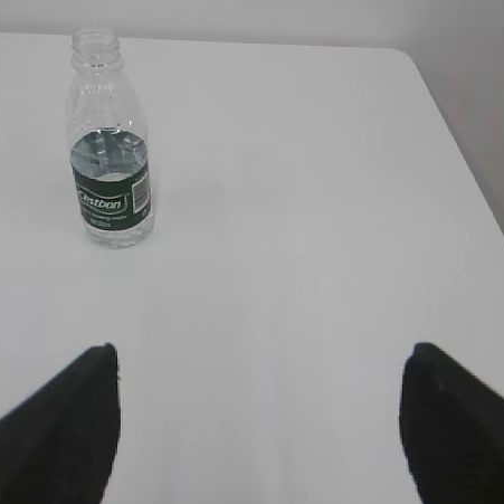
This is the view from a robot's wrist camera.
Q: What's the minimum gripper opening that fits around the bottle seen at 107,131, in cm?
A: 5.4 cm.
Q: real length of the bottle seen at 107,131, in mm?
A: 161 mm.
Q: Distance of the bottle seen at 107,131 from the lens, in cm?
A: 37.8 cm.
